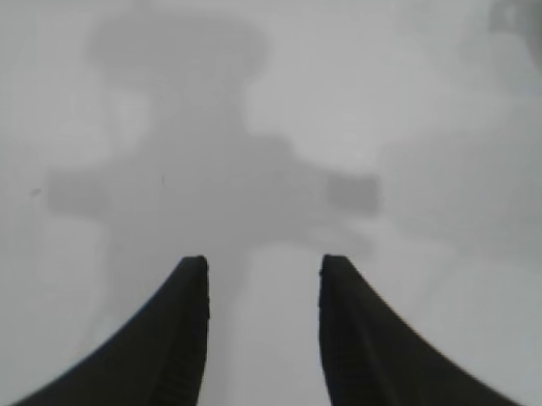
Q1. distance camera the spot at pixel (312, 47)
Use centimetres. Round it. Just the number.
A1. 27

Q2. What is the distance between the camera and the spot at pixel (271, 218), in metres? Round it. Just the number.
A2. 0.29

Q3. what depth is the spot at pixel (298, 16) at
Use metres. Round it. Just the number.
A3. 0.27

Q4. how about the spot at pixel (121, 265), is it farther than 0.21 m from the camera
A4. Yep.

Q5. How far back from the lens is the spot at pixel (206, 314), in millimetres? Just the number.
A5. 124

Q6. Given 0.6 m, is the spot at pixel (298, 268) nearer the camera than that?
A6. Yep.

